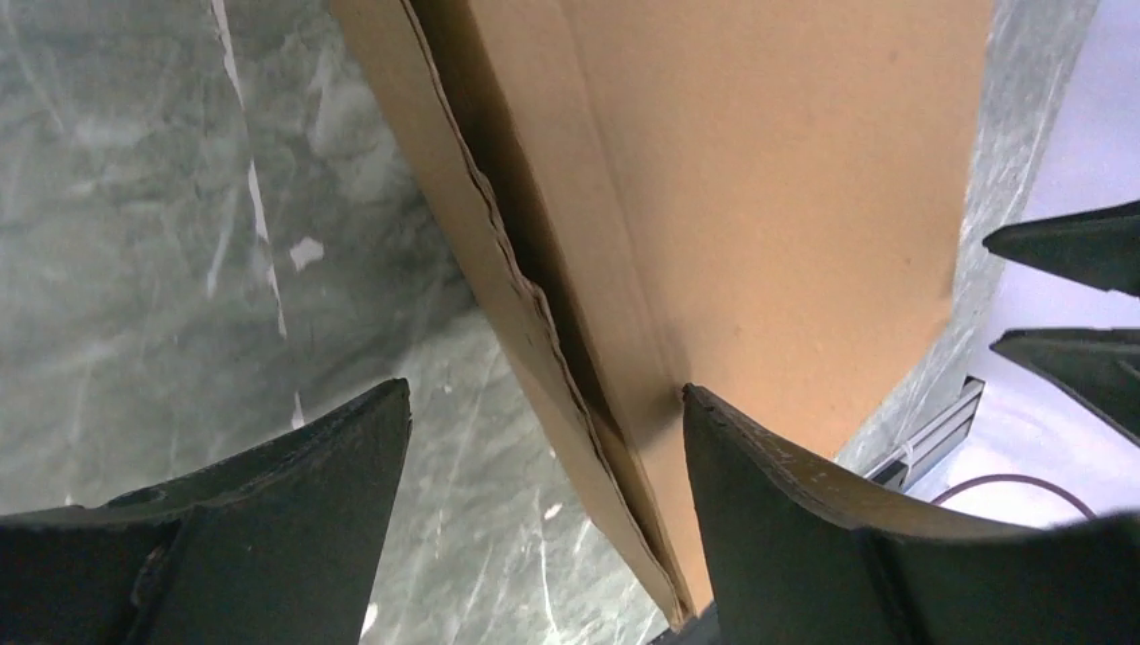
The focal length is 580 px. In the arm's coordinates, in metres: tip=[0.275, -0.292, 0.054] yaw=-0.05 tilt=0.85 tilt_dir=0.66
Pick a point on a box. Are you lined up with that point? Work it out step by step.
Box: pixel (690, 160)
Spot straight below the gripper: (544, 394)
Error right in the image ≈ 0.025 m
Error up in the image ≈ 0.058 m
Image right, in the arm's axes = (cos(yaw), sin(yaw)) = (cos(-0.05), sin(-0.05)) = (0.999, -0.050)
Image up, in the arm's axes = (-sin(yaw), cos(yaw)) = (0.050, 0.999)
Move = error right × image right + error up × image up = 0.025 × (0.999, -0.050) + 0.058 × (0.050, 0.999) = (0.028, 0.057) m
New position = tip + move = (0.275, -0.292) + (0.028, 0.057) = (0.303, -0.235) m
Distance to move = √(0.028² + 0.057²) = 0.064 m
Lined up (within 0.02 m)? 0.064 ≥ 0.02, so no
